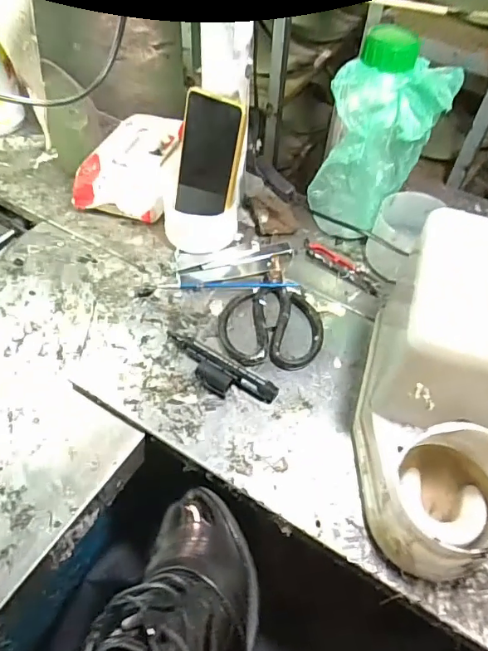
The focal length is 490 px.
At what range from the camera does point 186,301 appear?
0.534m

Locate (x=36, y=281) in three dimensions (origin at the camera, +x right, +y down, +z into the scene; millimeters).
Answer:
(-237, -50, 556)

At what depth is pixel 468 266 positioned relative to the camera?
38.1 centimetres

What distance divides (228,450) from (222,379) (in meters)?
0.066

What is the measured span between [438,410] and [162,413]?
0.239 meters

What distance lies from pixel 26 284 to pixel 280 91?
28.27 inches

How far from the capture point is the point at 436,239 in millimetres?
391

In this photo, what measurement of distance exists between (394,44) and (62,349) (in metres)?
0.442

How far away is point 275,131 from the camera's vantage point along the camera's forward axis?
3.518 ft

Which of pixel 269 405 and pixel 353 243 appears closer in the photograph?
pixel 269 405

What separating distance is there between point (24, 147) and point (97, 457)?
520mm

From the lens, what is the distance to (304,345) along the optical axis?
50.3 centimetres

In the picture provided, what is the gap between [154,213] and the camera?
615mm

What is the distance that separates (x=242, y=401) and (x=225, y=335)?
75 mm

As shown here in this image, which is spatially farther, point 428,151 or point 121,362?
point 428,151

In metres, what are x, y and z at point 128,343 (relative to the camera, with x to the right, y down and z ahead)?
(-0.118, 0.018, 0.495)

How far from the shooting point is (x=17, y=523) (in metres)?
0.392

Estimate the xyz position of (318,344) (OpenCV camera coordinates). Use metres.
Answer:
(0.077, 0.019, 0.503)

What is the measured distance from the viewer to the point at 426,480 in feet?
1.310

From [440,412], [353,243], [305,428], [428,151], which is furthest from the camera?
[428,151]

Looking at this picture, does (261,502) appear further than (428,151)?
No

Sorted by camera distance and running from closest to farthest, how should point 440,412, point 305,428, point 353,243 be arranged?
point 440,412 < point 305,428 < point 353,243

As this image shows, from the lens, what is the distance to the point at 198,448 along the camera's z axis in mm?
431
